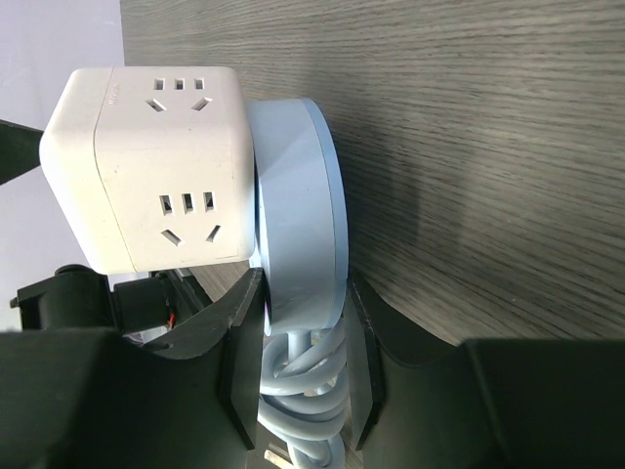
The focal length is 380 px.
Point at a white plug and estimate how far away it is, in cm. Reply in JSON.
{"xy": [146, 149], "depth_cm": 10.8}
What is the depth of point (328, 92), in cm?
18.1
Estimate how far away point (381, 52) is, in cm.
15.0
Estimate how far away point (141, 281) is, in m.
0.456
